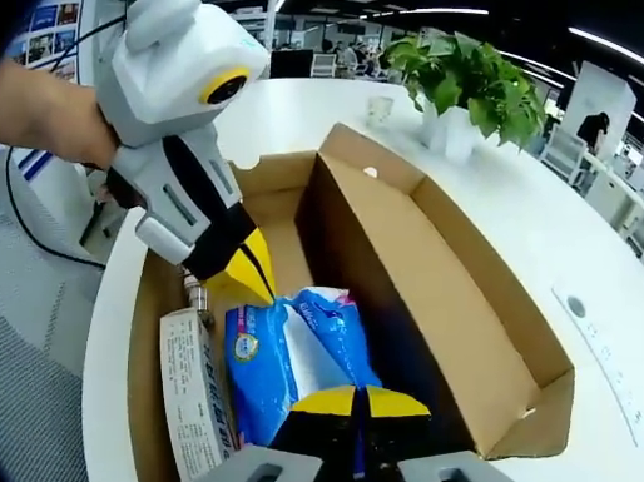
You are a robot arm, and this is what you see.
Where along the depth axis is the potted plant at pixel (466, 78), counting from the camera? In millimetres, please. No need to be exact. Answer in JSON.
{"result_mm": 388}
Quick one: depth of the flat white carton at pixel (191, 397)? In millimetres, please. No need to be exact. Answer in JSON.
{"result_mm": 112}
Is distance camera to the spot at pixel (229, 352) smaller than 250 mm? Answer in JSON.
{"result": true}
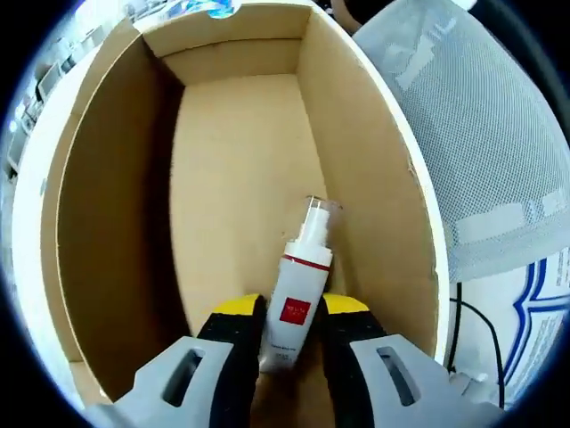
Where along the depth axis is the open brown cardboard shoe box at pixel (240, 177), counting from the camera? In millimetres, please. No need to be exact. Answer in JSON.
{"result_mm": 138}
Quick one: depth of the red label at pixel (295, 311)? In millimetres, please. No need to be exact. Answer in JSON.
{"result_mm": 94}
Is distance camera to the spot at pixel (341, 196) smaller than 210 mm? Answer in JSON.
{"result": true}
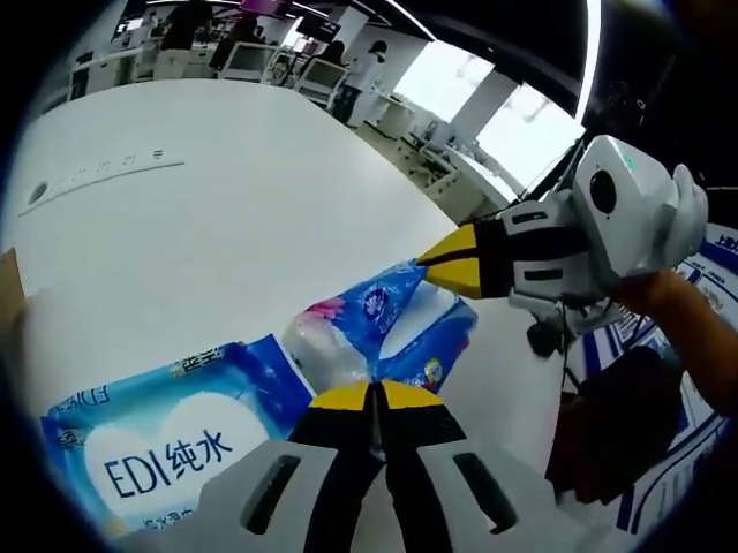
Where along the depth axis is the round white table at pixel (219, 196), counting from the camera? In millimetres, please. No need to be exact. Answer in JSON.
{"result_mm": 202}
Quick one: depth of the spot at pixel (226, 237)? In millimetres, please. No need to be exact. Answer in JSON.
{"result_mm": 179}
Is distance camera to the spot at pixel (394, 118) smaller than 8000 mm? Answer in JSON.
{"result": true}
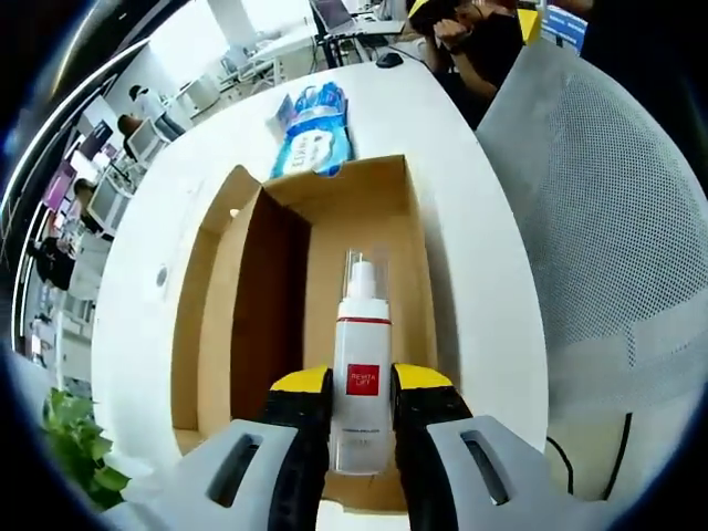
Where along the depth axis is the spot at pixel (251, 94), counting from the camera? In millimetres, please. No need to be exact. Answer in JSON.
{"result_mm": 2517}
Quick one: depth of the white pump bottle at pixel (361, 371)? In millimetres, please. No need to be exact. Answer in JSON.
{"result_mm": 100}
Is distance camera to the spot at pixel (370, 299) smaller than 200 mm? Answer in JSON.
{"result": true}
